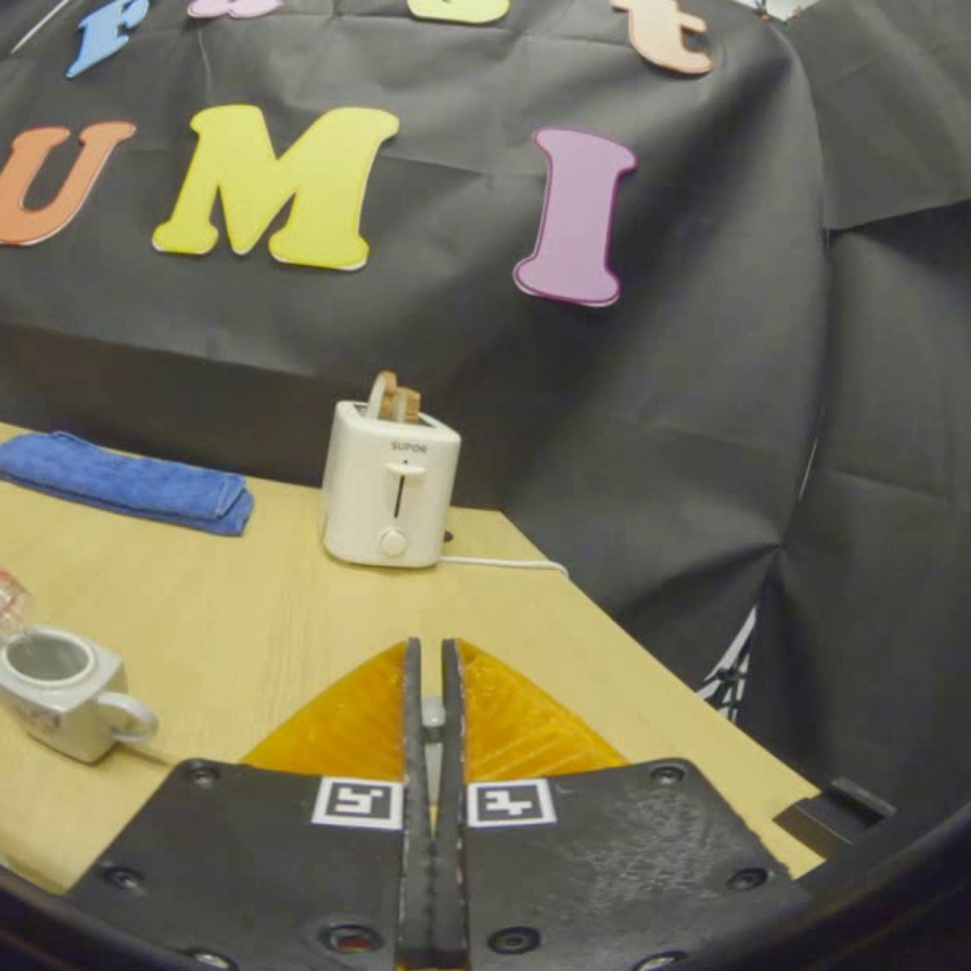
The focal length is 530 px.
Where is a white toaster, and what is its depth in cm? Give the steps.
Pixel: (387, 481)
Opposite edges: (322, 476), (450, 497)
Size in pixels = √((450 − 322)² + (497 − 476)²) = 130 px
True size ≈ 13.8 cm
Distance from the camera = focal length × true size / size in pixels = 530 × 13.8 / 130 = 56.3 cm
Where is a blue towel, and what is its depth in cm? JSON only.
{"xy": [138, 486], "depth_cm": 56.1}
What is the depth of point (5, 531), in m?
0.387
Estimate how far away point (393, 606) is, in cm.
45.8
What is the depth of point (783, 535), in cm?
67.4
